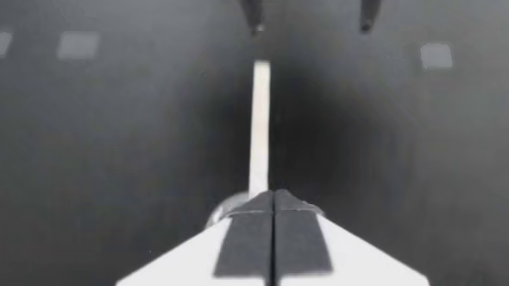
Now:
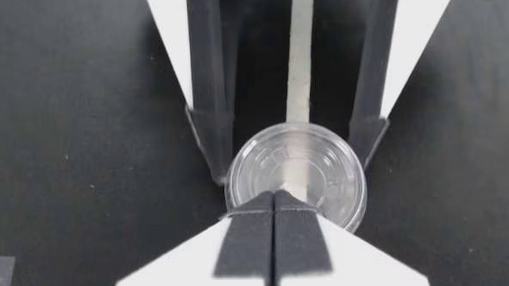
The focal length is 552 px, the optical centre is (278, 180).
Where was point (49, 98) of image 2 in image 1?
[64, 181]
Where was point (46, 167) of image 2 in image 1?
[62, 235]
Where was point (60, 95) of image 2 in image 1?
[73, 178]
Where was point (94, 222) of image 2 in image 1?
[101, 277]
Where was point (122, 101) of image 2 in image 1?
[121, 182]
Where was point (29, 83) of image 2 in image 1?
[48, 170]
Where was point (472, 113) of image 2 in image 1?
[393, 182]
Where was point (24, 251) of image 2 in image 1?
out of view
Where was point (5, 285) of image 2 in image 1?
out of view
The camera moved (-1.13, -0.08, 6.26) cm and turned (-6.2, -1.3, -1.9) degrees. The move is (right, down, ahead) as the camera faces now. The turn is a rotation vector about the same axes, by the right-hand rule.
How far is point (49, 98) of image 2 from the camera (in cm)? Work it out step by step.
Same point in image 1: (64, 181)
Lens distortion: small
Corrected for the turn = (64, 181) rotated by (6.2, 1.3, 1.9) degrees = (78, 114)
Disparity in x = 78 - 49 = 29 px
Pixels from centre = 78 - 278 = -200 px
Depth = (focal length * move right - pixels from centre * move ahead) / disparity = (552 * (-1.13) - (-200) * 6.26) / 29 = (-623.76 - (-1252)) / 29 = 628.24 / 29 = 21.7 cm
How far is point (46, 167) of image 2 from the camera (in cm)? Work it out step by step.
Same point in image 1: (62, 235)
Lens distortion: small
Corrected for the turn = (62, 235) rotated by (6.2, 1.3, 1.9) degrees = (76, 168)
Disparity in x = 76 - 46 = 30 px
Pixels from centre = 76 - 278 = -202 px
Depth = (focal length * move right - pixels from centre * move ahead) / disparity = (552 * (-1.13) - (-202) * 6.26) / 30 = (-623.76 - (-1264.52)) / 30 = 640.76 / 30 = 21.4 cm
